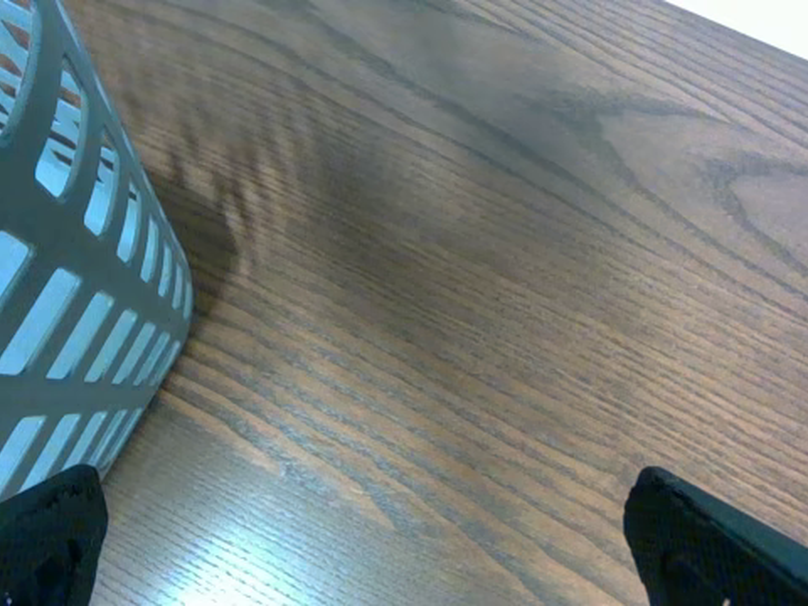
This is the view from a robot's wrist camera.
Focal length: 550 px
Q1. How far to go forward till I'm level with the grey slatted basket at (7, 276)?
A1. 1.9 centimetres

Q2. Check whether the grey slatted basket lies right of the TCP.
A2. no

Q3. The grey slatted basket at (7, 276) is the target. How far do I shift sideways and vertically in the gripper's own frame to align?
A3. left: 6.4 centimetres, up: 3.4 centimetres

